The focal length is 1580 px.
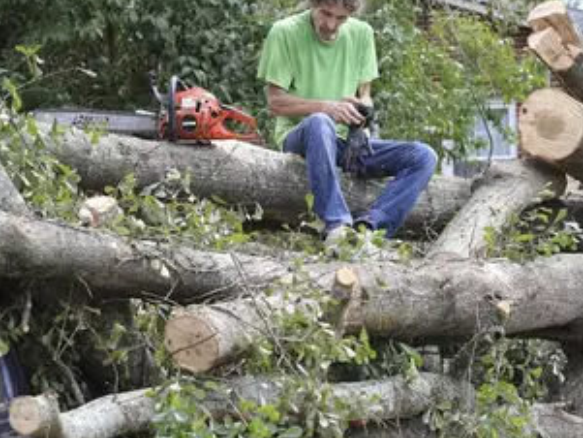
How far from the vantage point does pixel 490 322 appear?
6.65 m

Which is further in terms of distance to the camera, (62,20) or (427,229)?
(62,20)

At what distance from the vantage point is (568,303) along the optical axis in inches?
288

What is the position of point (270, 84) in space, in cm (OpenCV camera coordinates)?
(-11, -68, 806)

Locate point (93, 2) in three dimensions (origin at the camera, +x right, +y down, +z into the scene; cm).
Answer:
(-155, -170, 1256)

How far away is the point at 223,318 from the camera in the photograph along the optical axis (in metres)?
5.40

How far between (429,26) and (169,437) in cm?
1347

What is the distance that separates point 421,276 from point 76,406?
5.39ft

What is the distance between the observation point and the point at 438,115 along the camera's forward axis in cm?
1431

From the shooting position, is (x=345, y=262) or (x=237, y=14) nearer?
(x=345, y=262)

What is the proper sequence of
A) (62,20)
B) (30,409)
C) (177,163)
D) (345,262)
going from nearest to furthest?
(30,409) < (345,262) < (177,163) < (62,20)

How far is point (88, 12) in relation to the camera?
1272 cm

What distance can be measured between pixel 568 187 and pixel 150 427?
14.8 feet

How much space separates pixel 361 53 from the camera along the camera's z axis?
8.23 meters

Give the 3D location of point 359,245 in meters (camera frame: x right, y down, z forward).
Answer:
(0.28, 0.11, 6.50)

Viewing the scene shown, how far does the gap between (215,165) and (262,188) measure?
10.4 inches

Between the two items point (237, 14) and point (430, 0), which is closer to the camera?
point (237, 14)

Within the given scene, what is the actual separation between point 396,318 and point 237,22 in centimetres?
681

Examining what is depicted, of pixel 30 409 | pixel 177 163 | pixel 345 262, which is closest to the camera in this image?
pixel 30 409

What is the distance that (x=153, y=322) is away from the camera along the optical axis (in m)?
5.59

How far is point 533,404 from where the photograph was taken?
6.97 m

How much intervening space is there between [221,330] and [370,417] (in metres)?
0.87

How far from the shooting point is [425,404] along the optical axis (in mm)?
6280
